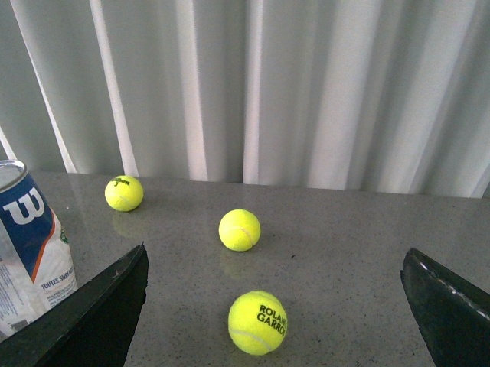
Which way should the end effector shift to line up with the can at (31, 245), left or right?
left
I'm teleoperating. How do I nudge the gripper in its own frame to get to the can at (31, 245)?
left 188 mm, down 99 mm, forward 118 mm
